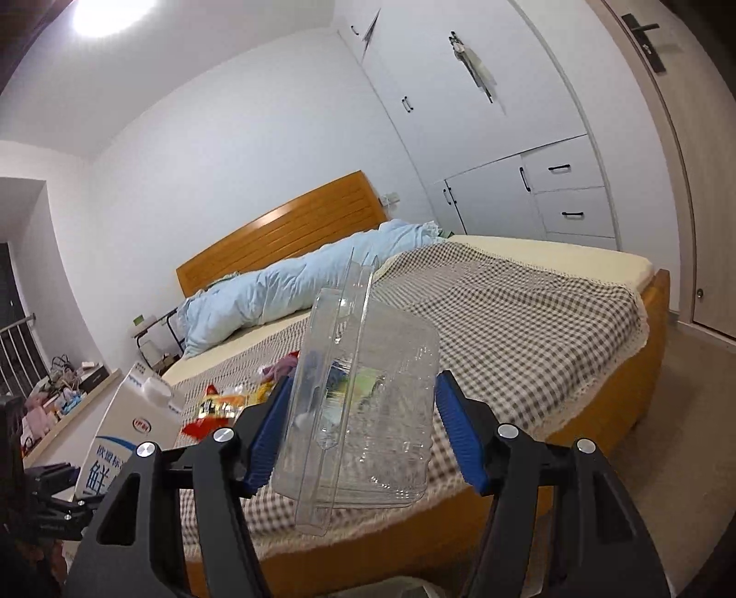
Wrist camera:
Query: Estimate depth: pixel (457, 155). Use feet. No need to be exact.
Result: ~5 ft
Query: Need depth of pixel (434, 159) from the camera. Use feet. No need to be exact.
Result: ~6 ft
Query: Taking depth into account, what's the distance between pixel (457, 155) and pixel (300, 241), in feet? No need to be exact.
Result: ~4 ft
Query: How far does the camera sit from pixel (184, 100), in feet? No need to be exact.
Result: ~6 ft
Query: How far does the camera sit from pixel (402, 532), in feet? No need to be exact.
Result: ~1 ft
